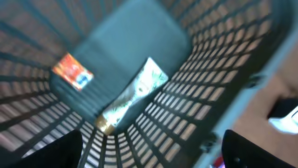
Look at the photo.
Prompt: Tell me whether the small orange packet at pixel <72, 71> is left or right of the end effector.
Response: left

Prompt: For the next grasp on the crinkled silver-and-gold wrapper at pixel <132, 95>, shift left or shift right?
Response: left

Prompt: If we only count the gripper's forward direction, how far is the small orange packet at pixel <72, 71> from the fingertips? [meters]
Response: 0.243 meters

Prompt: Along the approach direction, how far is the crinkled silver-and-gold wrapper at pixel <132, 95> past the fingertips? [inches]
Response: 9.4 inches

